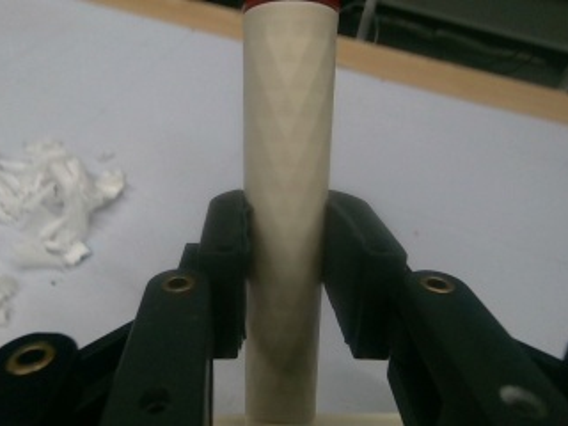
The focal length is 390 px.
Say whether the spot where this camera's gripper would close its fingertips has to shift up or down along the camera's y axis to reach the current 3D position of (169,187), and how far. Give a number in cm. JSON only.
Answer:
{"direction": "up", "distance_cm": 2.4}

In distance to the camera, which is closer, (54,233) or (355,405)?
(355,405)

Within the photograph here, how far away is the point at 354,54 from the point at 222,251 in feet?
1.291

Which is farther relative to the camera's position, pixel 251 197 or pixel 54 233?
pixel 54 233

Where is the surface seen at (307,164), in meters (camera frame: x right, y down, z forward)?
(0.005, -0.011, 0.091)

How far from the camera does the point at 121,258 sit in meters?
0.221

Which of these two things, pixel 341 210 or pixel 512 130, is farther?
pixel 512 130

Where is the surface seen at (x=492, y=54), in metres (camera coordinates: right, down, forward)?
(0.816, -0.627, 1.580)

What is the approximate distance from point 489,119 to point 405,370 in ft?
1.061

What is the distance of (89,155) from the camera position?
0.269 m

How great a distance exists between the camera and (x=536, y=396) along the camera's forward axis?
52 mm

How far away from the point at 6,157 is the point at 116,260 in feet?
0.419

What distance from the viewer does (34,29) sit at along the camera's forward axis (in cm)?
36.8

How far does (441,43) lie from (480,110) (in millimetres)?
1482

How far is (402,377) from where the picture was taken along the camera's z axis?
0.076 m

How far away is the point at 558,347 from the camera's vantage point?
21.7 cm

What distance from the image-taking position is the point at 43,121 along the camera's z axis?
0.938 feet

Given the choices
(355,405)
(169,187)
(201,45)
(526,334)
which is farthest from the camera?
(201,45)

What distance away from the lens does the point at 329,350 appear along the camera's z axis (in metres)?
0.202

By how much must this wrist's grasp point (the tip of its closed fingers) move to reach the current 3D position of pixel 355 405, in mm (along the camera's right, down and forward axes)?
(34, 85, 74)

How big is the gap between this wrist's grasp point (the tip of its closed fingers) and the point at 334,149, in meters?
0.197

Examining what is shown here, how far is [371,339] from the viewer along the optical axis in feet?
0.266

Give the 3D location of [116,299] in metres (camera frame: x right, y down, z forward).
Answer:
(-0.092, 0.047, 0.205)

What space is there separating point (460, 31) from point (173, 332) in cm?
181.2

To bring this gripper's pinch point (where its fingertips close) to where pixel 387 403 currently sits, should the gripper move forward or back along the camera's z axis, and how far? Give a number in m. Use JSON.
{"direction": "forward", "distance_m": 0.076}

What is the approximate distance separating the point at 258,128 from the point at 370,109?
0.265 meters

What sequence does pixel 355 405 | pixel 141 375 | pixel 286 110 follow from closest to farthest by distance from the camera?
pixel 141 375, pixel 286 110, pixel 355 405
